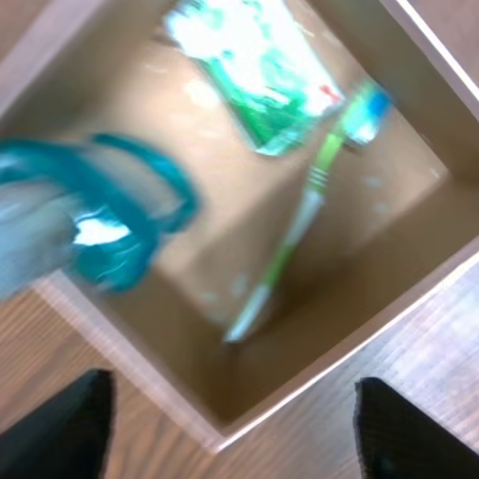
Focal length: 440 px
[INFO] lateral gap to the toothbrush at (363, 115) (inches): 3 to the right
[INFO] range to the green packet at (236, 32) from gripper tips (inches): 8
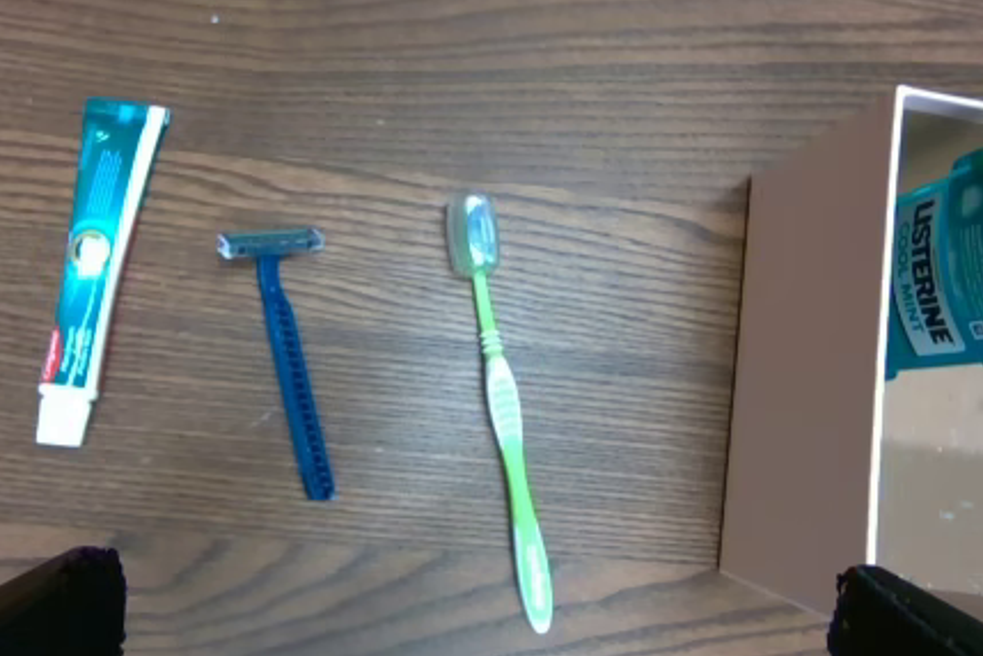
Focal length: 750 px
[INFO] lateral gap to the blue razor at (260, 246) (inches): 3 to the left
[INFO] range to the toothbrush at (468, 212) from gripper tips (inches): 9
